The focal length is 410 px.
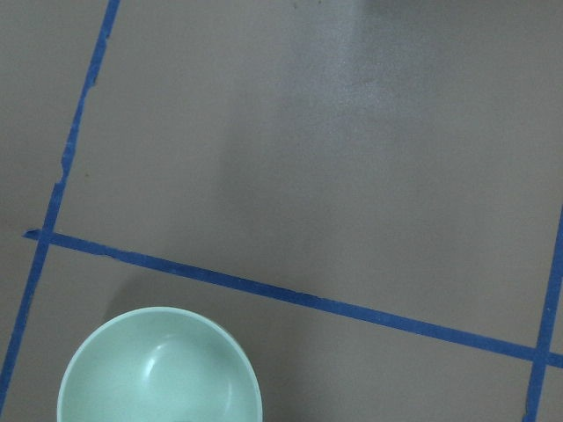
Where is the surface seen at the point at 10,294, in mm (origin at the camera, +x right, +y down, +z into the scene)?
(-221, 69, 328)

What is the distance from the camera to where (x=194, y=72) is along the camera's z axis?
0.338 metres

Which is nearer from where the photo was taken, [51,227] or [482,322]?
[482,322]

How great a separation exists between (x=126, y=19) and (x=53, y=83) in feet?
0.269

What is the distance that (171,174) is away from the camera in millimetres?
331

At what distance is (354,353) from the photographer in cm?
31.1

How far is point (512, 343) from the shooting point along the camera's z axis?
306 millimetres

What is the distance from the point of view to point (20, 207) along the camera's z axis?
1.098 feet

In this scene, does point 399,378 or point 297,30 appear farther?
point 297,30

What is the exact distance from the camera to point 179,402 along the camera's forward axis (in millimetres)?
305

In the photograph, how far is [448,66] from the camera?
0.327 m

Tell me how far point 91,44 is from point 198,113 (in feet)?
0.367

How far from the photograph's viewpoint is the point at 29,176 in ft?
1.105

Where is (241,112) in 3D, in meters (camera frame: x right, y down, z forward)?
(-0.034, -0.080, 0.332)

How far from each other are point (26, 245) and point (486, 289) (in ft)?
1.202

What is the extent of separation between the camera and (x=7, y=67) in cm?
34.7

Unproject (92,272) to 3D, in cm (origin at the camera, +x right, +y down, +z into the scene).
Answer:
(-15.2, 5.0, 32.7)

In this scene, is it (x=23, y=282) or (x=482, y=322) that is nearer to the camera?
(x=482, y=322)

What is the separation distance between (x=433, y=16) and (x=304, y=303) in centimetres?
25.5

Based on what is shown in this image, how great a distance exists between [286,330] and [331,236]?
8.1 cm

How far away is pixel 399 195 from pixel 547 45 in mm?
170
